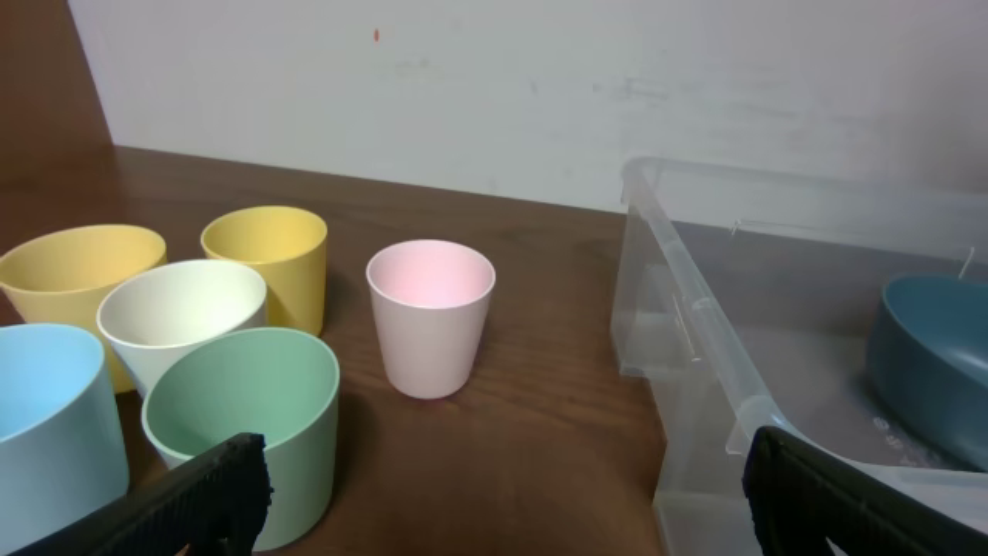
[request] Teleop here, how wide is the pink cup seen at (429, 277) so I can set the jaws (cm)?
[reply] 6.7 centimetres
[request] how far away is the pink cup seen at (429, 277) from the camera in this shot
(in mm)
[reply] 342 millimetres
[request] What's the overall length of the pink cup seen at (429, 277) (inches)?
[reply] 4.0 inches
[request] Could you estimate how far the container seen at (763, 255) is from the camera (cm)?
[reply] 38.9 centimetres
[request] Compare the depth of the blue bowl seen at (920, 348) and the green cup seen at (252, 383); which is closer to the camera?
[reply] the green cup
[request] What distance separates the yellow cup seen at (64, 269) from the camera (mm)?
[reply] 303 millimetres
